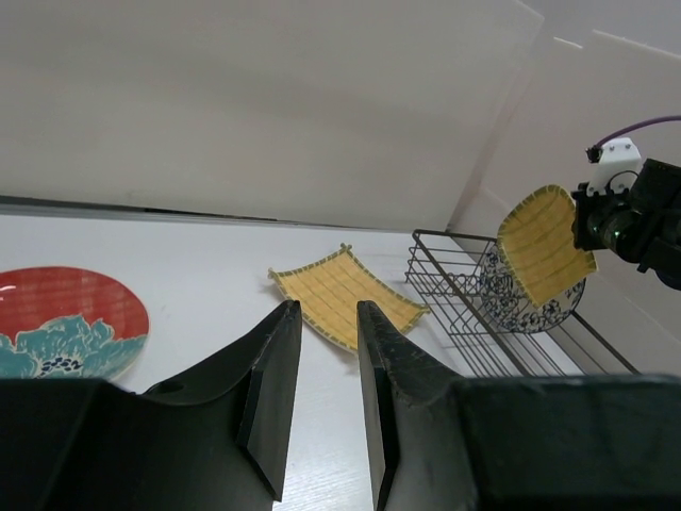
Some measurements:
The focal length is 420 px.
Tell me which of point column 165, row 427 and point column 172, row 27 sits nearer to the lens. point column 165, row 427
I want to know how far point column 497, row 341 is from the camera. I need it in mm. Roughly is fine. around 742 mm
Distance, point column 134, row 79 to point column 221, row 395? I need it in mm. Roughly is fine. around 697 mm
